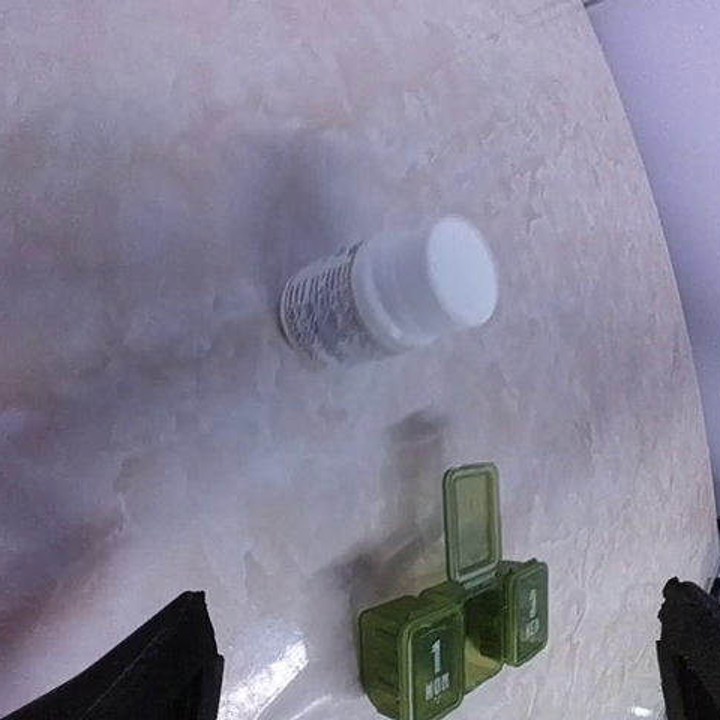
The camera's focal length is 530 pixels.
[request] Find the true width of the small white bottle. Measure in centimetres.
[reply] roughly 3.0 centimeters
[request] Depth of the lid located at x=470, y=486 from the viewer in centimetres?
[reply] It's about 17.8 centimeters away.
